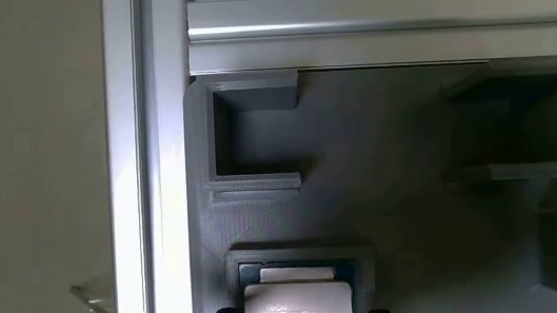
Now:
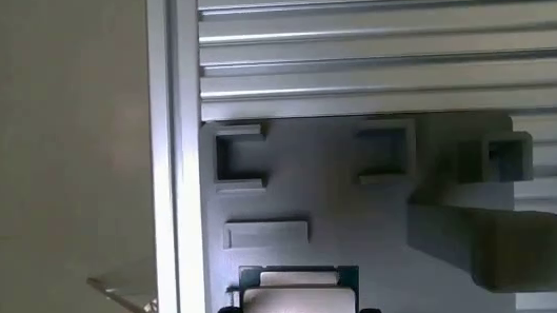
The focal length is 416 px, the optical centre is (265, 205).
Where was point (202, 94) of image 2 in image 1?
[191, 31]
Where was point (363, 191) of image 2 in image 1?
[463, 192]
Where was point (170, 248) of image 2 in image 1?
[138, 286]
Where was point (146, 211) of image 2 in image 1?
hidden
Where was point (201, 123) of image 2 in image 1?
[189, 80]
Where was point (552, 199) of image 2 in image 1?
out of view
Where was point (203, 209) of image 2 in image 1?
[193, 222]
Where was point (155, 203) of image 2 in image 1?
[113, 213]
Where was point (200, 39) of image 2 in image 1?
out of view
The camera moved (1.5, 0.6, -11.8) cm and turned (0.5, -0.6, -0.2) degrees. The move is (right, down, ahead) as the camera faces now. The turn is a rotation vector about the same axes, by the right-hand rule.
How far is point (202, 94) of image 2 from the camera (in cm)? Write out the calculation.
Same point in image 1: (191, 31)
Lens distortion: small
With the camera's turn undone = (191, 31) rotated by (-0.5, 0.6, 0.2) degrees = (196, 35)
Shift in y = 35 - 94 = -59 px
Pixels from centre = 35 - 205 = -170 px
Depth = (focal length * move down - pixels from centre * move ahead) / shift = (416 * 0.6 - (-170) * (-11.8)) / (-59) = (249.6 - 2006) / (-59) = -1756.4 / (-59) = 29.8 cm
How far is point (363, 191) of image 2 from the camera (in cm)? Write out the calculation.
Same point in image 1: (463, 192)
Lens distortion: small
With the camera's turn undone = (463, 192) rotated by (-0.5, 0.6, 0.2) degrees = (468, 196)
Shift in x = 468 - 363 = 105 px
Pixels from centre = 468 - 265 = 203 px
Depth = (focal length * move right - pixels from centre * move ahead) / shift = (416 * 1.5 - 203 * (-11.8)) / 105 = (624 - (-2395.4)) / 105 = 3019.4 / 105 = 28.8 cm
